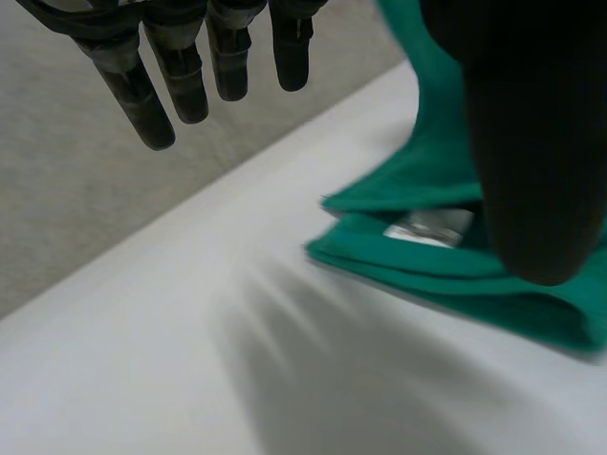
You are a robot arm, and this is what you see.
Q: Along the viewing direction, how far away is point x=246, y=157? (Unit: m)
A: approximately 0.692 m
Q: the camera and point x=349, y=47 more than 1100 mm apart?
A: no
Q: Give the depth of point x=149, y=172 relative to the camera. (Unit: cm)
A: approximately 62.6 cm
